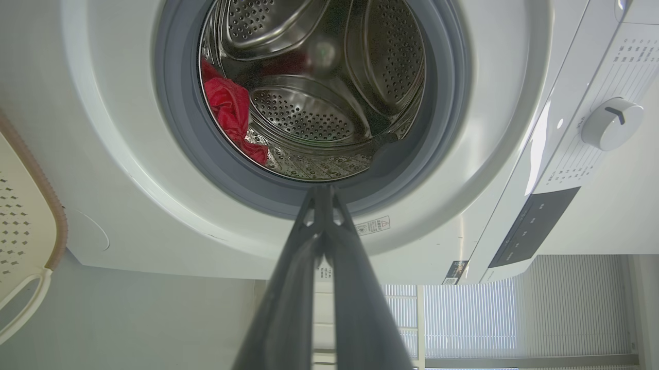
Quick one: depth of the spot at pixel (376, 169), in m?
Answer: That's 0.390 m.
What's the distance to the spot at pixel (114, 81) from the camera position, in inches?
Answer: Approximately 11.1 in.
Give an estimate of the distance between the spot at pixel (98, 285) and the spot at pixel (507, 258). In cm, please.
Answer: Close to 82.0 cm.
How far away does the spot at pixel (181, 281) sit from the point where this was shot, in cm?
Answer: It's 84.4 cm away.
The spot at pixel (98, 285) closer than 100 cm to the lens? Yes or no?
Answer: Yes.
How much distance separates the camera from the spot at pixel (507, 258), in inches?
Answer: It's about 16.1 in away.
